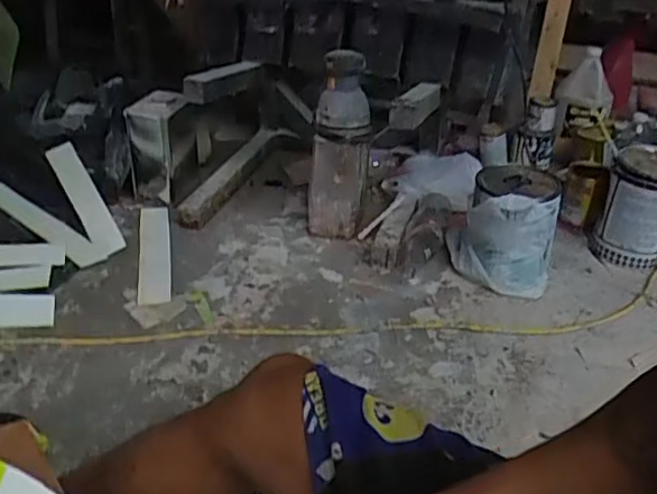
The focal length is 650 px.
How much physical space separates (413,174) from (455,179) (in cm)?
11.5

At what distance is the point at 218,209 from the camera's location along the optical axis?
59.00 inches

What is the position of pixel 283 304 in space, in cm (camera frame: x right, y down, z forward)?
(-8.7, 11.0, 123.2)

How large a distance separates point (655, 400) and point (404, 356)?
696 mm

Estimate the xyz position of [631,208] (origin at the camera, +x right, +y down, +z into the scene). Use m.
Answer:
(0.626, -0.080, 1.332)

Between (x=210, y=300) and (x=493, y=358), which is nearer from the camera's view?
(x=493, y=358)

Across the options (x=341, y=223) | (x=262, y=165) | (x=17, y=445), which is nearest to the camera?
(x=17, y=445)

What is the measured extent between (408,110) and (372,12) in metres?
0.376

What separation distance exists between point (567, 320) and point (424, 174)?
0.505m

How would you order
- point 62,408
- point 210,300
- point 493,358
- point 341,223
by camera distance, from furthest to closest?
point 341,223 > point 210,300 > point 493,358 > point 62,408

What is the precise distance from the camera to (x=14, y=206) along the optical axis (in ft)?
4.638

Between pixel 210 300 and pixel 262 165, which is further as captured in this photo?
pixel 262 165

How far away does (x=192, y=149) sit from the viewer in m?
1.784

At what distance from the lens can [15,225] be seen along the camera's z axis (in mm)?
1331

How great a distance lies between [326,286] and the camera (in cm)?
128.5

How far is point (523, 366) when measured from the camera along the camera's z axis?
1.109 m

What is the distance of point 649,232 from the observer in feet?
4.319

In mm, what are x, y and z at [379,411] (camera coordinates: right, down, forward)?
(45, 144, 565)

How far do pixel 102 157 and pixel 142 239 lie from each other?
0.832ft

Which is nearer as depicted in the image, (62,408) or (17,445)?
(17,445)

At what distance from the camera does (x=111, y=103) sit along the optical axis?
1666 mm

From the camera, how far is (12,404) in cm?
100.8

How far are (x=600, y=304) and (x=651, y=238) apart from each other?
7.67 inches
